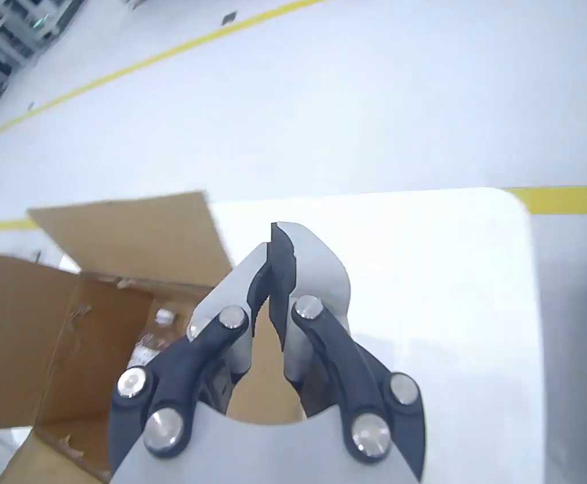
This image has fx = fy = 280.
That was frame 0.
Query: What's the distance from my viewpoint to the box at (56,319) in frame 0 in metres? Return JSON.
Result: {"result_m": 0.37}
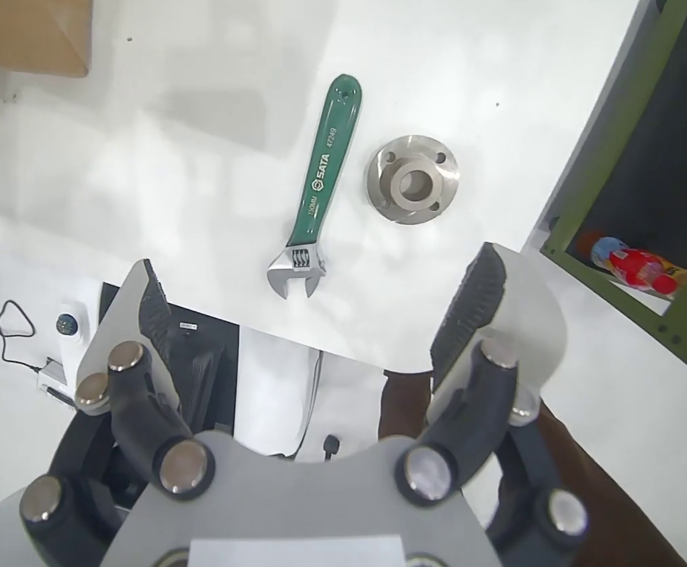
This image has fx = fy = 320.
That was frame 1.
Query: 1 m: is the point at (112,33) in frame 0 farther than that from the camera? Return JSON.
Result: {"result": true}
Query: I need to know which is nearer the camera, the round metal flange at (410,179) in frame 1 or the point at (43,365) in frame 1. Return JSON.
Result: {"result": "round metal flange at (410,179) in frame 1"}
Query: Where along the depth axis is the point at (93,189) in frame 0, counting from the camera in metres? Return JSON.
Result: {"result_m": 1.77}
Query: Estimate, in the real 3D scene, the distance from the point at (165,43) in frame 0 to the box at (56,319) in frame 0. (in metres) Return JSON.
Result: {"result_m": 2.52}
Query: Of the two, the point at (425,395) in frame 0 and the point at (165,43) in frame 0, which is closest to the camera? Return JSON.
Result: {"result": "point at (425,395) in frame 0"}
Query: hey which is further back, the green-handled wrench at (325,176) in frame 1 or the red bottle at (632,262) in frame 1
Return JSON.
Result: {"result": "red bottle"}
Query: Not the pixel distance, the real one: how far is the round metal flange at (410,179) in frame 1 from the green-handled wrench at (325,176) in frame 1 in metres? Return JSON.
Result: {"result_m": 0.05}
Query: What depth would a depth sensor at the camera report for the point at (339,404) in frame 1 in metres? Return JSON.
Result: {"result_m": 1.18}
